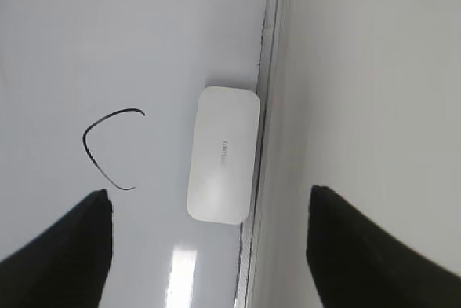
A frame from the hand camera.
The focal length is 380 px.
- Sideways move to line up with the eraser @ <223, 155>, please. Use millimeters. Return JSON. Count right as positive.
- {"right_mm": 21}
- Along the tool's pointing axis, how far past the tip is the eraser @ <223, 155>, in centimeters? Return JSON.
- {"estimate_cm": 25}
